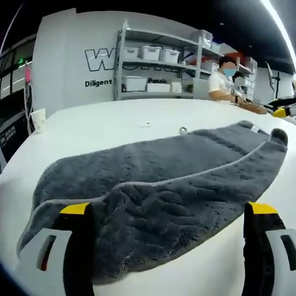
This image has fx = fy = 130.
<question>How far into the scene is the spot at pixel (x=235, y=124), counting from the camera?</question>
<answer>About 0.457 meters.</answer>
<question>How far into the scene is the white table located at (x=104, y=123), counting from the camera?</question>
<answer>About 0.430 meters.</answer>
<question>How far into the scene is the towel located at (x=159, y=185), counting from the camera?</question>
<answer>About 0.172 meters.</answer>
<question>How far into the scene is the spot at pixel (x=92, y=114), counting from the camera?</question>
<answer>About 0.547 meters.</answer>
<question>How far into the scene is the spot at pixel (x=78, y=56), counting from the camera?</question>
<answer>About 1.689 meters.</answer>
